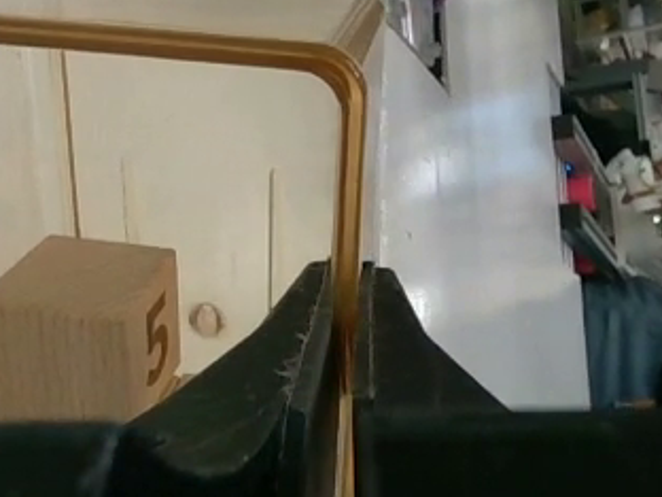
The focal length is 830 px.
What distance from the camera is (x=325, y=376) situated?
115mm

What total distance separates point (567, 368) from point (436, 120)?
43.2 cm

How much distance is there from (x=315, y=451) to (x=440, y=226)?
46.2cm

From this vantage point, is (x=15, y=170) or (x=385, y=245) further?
(x=385, y=245)

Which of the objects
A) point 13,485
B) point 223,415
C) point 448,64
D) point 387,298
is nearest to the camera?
point 13,485

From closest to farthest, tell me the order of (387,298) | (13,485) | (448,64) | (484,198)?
(13,485), (387,298), (448,64), (484,198)

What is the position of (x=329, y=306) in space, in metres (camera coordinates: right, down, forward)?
(0.000, 0.009, 0.125)

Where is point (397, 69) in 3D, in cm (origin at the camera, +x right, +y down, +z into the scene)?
(4.1, -11.0, 50.3)

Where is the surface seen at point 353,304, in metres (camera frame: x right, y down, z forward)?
(0.004, 0.008, 0.127)

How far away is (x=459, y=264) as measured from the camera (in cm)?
57.8

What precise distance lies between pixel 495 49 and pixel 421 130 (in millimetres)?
259

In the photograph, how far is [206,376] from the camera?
0.317 feet

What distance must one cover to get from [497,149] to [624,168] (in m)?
0.452

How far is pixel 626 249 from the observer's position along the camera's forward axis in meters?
1.190

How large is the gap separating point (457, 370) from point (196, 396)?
0.029m

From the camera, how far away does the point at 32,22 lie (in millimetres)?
117

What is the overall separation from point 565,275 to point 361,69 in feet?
2.853

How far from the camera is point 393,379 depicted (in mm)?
94

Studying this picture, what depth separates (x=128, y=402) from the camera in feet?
0.487

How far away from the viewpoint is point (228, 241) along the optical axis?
0.546ft

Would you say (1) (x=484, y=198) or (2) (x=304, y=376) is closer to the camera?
(2) (x=304, y=376)

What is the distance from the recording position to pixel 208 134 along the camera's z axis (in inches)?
6.16

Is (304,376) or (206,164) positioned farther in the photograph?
(206,164)
